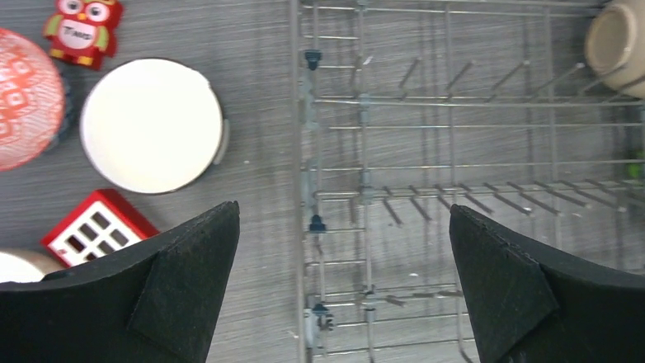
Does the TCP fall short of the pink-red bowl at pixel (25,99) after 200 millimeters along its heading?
No.
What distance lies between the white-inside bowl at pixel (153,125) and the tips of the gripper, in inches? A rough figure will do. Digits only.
9
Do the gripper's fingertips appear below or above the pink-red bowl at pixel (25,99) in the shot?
Below.
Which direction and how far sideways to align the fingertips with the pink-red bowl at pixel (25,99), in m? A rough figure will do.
left 0.26
